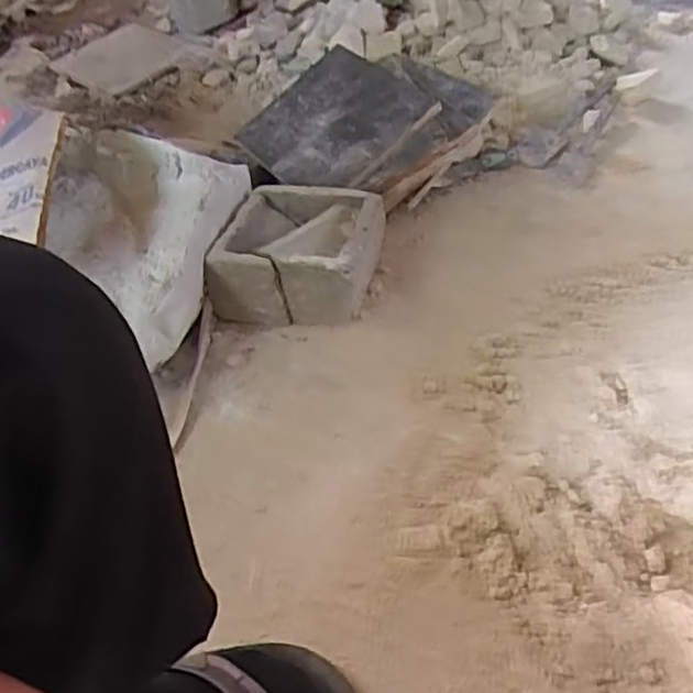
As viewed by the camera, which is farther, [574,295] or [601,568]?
[574,295]

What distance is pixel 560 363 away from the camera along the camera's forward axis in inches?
32.37

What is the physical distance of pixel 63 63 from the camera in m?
1.383

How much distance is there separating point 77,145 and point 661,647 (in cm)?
95.2

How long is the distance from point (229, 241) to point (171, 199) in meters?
0.114

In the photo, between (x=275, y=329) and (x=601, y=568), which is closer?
(x=601, y=568)

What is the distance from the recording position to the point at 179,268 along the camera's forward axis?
0.875m

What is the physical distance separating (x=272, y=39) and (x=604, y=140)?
63.4cm

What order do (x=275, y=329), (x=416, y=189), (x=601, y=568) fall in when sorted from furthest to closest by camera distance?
(x=416, y=189), (x=275, y=329), (x=601, y=568)

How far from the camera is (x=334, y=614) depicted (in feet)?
2.214

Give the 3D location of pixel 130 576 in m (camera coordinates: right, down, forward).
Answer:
(-0.110, 0.117, 0.367)

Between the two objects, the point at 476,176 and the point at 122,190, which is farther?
the point at 476,176

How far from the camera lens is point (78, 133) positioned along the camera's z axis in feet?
3.407

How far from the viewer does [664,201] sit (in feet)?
3.718

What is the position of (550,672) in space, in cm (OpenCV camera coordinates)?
(17.5, 28.0, 61.9)

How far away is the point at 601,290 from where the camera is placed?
976 millimetres

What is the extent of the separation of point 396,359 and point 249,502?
259 millimetres

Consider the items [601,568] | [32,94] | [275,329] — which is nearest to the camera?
[601,568]

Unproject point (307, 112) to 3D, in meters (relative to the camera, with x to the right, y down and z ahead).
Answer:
(-0.060, -0.360, 1.111)

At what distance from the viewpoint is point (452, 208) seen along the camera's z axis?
110.9 centimetres

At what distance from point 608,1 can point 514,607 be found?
1.645 meters

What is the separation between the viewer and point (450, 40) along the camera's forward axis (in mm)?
1416

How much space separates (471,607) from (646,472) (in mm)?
213
